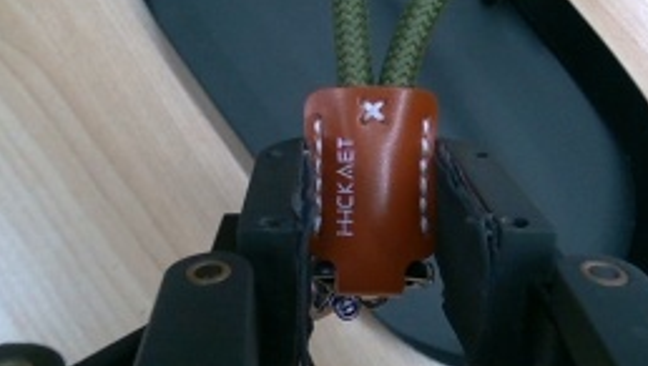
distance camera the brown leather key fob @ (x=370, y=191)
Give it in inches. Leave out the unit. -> 3.3
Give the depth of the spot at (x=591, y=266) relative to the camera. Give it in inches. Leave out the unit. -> 2.8
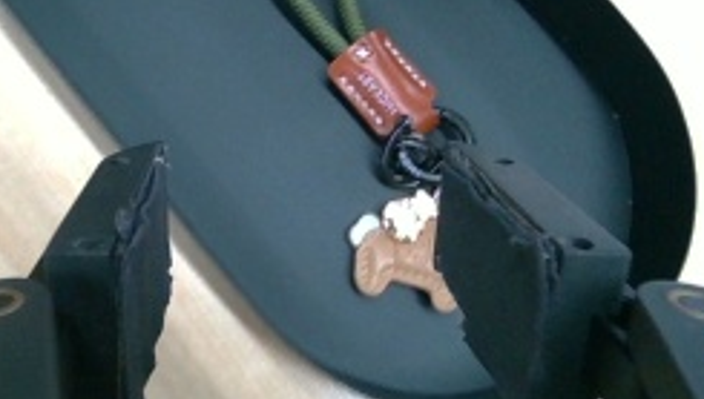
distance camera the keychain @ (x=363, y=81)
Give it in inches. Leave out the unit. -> 8.5
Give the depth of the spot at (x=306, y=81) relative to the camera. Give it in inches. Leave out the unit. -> 8.8
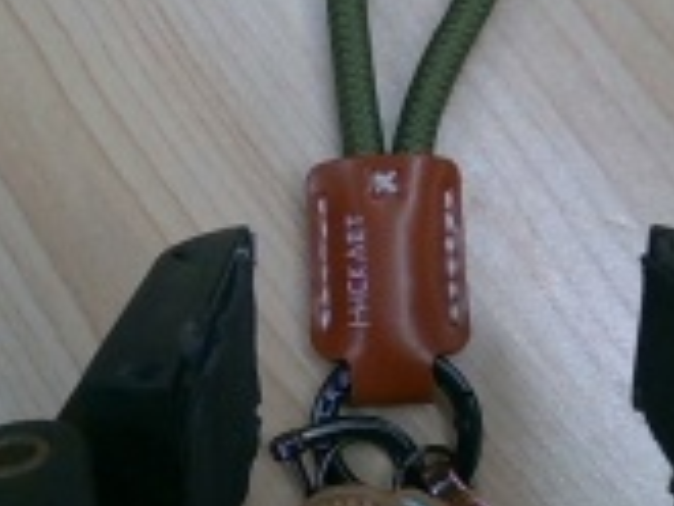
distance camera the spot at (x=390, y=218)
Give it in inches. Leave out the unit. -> 5.6
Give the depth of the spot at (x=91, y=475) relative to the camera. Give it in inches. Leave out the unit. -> 2.6
